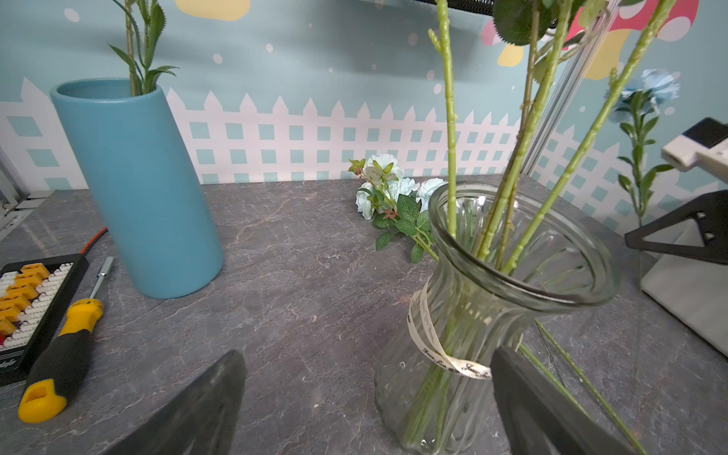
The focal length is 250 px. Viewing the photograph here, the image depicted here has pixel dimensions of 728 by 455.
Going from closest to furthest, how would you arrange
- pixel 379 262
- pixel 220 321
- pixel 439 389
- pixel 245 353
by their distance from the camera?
pixel 439 389
pixel 245 353
pixel 220 321
pixel 379 262

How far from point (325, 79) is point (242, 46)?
0.503 feet

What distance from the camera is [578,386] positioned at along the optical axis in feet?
0.98

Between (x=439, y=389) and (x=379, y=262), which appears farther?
(x=379, y=262)

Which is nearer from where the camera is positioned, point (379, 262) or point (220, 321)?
point (220, 321)

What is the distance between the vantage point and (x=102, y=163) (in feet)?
0.70

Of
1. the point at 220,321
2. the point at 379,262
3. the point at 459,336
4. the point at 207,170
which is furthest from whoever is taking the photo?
the point at 207,170

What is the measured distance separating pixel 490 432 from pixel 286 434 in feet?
0.64

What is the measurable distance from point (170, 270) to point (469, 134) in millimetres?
724

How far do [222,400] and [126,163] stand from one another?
0.23m

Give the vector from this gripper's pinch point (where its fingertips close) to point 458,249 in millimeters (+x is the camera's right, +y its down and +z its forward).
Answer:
(43, -38, 25)

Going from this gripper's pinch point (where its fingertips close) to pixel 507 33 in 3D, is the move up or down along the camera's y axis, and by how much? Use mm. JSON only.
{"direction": "up", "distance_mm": 176}

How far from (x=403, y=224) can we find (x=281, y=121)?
33.2 centimetres

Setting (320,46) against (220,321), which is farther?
(320,46)

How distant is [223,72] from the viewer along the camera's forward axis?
45.5cm

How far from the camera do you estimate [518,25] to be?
17.6 cm

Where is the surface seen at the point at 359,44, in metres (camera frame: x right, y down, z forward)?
(-0.016, -0.328, 0.506)

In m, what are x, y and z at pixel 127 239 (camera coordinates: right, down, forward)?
(-0.240, 0.018, 0.254)

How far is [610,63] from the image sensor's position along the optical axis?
62.8 centimetres

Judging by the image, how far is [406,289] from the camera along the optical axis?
376 millimetres

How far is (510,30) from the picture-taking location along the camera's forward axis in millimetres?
180

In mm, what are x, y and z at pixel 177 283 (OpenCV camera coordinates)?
(-222, 69, 296)

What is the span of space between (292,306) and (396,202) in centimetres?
23.2

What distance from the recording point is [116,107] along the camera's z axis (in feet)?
0.65

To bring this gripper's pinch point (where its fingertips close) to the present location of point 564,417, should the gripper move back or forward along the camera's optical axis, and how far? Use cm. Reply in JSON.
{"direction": "back", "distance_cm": 3.2}

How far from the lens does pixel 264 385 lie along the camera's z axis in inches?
10.02

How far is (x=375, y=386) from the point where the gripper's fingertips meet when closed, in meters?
0.19
